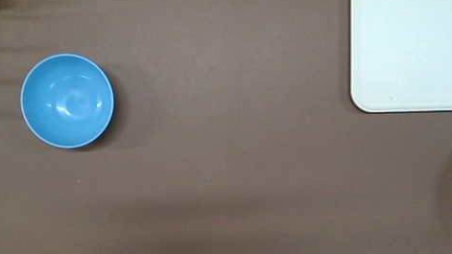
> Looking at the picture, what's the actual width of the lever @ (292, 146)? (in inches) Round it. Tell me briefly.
I'd need a view that shows the lever, and this one doesn't.
